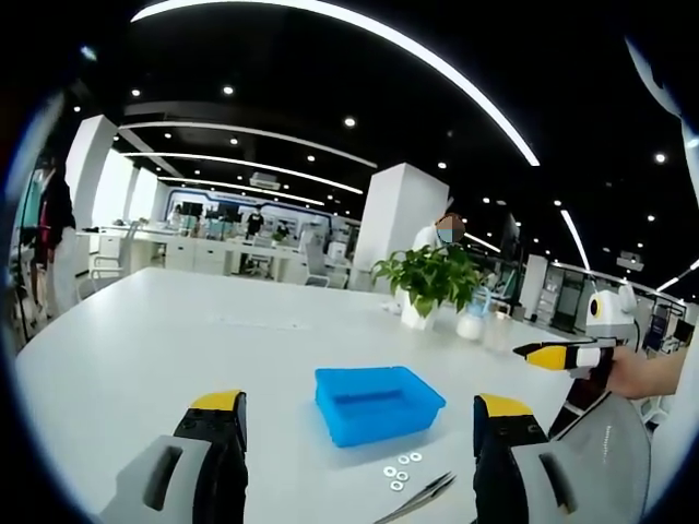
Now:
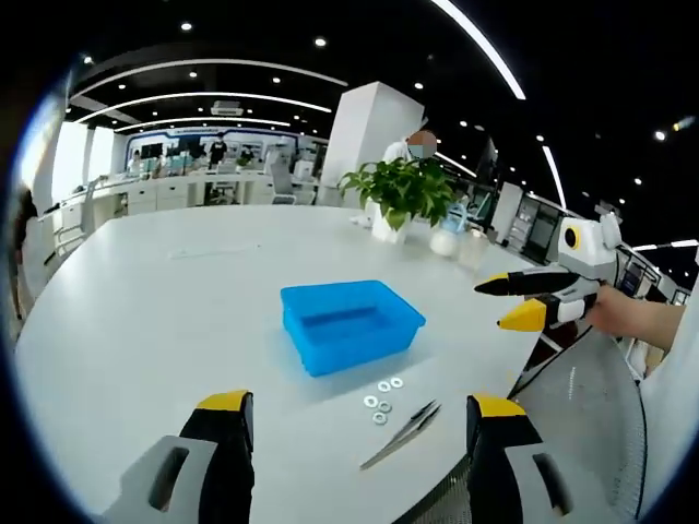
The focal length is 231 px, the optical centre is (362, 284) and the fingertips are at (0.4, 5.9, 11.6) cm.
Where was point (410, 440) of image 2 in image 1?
[423, 505]
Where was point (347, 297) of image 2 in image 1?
[376, 381]
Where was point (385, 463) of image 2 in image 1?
[398, 522]
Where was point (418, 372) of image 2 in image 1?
[437, 449]
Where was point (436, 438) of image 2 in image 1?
[448, 503]
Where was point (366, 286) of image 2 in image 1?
[393, 372]
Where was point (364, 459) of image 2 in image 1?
[378, 517]
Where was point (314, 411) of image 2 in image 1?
[337, 476]
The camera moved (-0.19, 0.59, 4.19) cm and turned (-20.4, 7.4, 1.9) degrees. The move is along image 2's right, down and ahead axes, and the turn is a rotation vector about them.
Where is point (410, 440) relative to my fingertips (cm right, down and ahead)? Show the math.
Same point in image 1: (423, 505)
Lens distortion: too large to triangulate
Depth: about 19.3 cm
Right of the camera: about 4.9 cm
Down from the camera: about 15.9 cm
From the fingertips = (right, down, depth) - fingertips = (4.9, 15.9, 19.3) - (0.4, 5.9, 11.6) = (4.5, 10.0, 7.7) cm
Between the fingers? no
